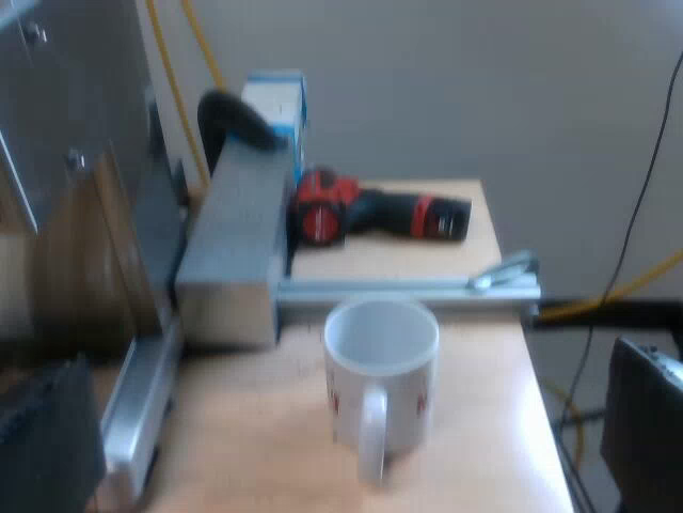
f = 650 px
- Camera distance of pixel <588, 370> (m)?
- approx. 1.66 meters
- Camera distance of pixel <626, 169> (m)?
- approx. 1.38 meters
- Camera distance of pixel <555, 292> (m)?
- approx. 1.59 meters
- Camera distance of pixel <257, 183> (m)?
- approx. 0.66 meters
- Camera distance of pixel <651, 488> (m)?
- approx. 0.09 meters
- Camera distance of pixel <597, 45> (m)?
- approx. 1.23 meters
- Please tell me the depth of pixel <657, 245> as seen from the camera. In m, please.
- approx. 1.49 meters
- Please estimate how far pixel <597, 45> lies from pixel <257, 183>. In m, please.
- approx. 0.87 meters
